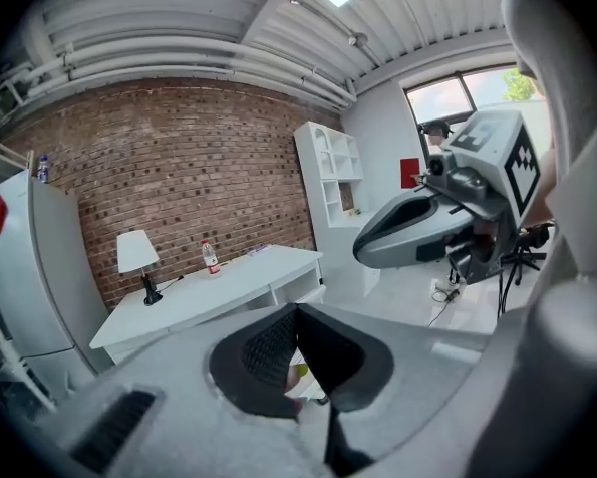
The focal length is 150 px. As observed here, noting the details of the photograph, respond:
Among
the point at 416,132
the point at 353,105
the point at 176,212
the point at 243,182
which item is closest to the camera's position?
the point at 176,212

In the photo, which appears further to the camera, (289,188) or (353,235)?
(289,188)

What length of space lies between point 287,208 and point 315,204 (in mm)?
311

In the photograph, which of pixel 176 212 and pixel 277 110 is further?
pixel 277 110

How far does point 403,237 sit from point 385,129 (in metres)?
2.64

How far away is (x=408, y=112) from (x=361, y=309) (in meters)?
2.61

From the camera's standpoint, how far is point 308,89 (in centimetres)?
142.1

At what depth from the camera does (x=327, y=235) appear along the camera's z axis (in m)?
1.63

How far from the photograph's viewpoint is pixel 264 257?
103.9 centimetres

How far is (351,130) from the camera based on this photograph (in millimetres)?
2138

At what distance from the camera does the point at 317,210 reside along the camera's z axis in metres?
1.63

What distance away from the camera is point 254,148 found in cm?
130.6

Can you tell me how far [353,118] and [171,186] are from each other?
8.994 feet

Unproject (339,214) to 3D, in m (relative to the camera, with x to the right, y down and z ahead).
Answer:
(0.484, -0.287, 1.733)

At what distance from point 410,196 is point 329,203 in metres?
1.54

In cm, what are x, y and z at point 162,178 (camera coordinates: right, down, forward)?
(-103.5, -44.7, 85.8)

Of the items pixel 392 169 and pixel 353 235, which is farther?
pixel 392 169

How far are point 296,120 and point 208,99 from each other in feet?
3.49

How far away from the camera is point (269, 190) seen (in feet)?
4.74

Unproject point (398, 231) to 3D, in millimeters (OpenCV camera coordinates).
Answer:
(83, -5, 112)

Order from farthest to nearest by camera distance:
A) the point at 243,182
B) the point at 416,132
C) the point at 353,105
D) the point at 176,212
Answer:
the point at 353,105 > the point at 416,132 > the point at 243,182 > the point at 176,212

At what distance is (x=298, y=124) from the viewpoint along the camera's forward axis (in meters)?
1.62

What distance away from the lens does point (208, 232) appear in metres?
1.13
